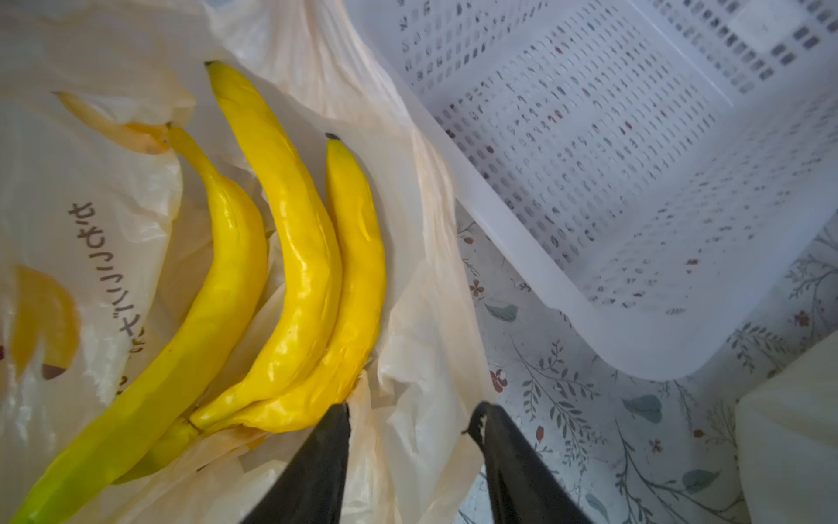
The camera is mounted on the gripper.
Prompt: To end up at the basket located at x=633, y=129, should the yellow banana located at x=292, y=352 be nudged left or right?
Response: right

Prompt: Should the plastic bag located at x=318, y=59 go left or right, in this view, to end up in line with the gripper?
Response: right

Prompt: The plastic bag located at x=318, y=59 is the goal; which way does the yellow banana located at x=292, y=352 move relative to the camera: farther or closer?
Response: closer

